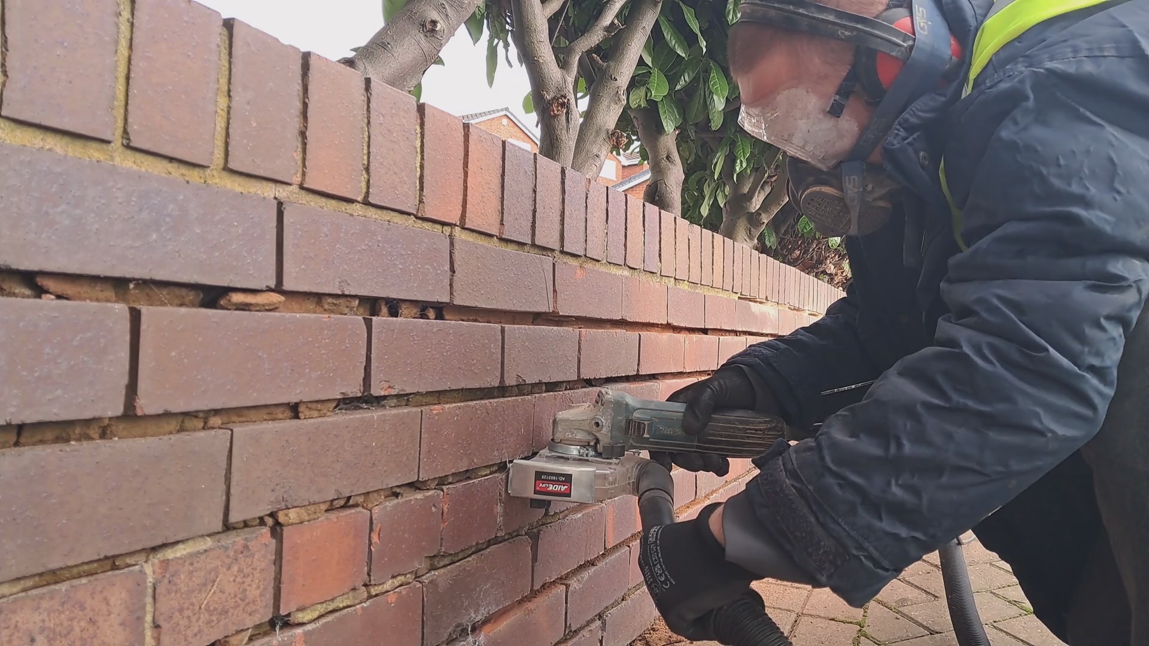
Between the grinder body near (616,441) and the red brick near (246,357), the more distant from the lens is the grinder body.
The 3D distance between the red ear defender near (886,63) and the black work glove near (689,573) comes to 49.1 centimetres.
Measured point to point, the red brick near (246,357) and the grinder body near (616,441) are 44.0 centimetres apart.
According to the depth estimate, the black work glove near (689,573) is 69.0 centimetres from the camera.
